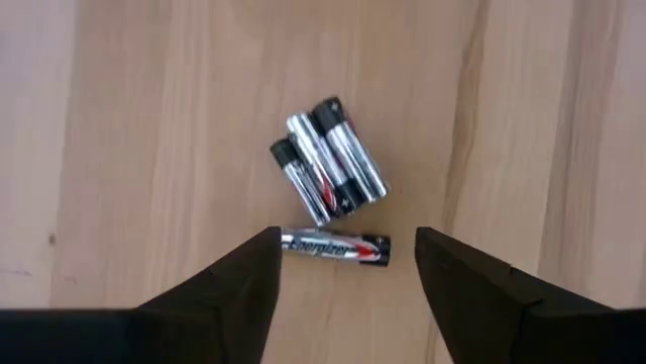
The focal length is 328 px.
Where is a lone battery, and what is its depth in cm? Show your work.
Position in the image: (334, 245)
Edges: (334, 257), (337, 231)
Apparent span = sqrt((337 - 334)**2 + (257 - 231)**2) = 26 px
Physical span ~ 1.2 cm
Distance from the camera = focal length * physical span / apparent span = 328 * 1.2 / 26 = 15.1 cm
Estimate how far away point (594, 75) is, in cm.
15.0
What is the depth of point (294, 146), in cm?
14.5
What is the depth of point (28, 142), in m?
0.16
